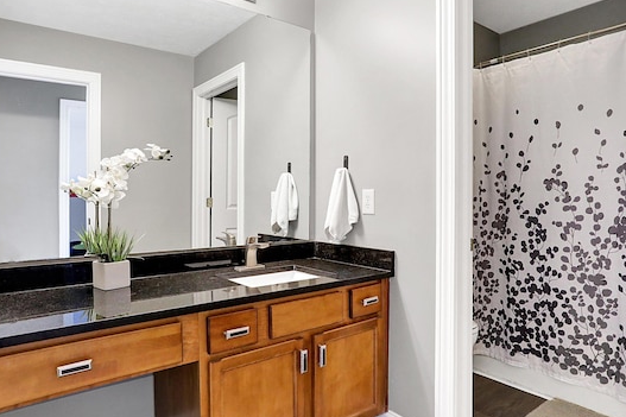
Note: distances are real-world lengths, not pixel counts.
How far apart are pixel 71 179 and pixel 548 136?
8.36 feet

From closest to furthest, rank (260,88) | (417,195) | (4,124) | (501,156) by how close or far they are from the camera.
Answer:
1. (4,124)
2. (417,195)
3. (260,88)
4. (501,156)

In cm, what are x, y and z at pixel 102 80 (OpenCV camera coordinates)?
(-91, -56, 181)

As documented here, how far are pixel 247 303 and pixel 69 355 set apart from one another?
592 mm

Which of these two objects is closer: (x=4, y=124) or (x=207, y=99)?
(x=4, y=124)

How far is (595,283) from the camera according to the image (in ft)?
7.90

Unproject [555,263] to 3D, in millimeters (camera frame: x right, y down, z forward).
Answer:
(1415, 318, 2584)

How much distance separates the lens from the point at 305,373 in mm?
1772

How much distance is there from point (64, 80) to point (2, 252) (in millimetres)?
722

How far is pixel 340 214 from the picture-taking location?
7.39ft

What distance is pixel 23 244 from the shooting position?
1.60 m

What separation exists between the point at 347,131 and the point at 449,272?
2.98 feet

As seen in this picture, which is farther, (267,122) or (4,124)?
(267,122)

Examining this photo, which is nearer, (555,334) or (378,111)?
(378,111)

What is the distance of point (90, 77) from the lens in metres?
1.78

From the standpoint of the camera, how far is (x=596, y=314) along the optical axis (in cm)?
241

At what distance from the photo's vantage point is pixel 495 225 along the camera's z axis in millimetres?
2865

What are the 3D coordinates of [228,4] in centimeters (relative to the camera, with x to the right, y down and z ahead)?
(-43, -105, 216)

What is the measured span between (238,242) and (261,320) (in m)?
0.73

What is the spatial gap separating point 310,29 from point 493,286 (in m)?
2.01

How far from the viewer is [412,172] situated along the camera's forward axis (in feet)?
6.56

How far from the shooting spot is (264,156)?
2.38 metres

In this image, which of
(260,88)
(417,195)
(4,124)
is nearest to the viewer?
(4,124)
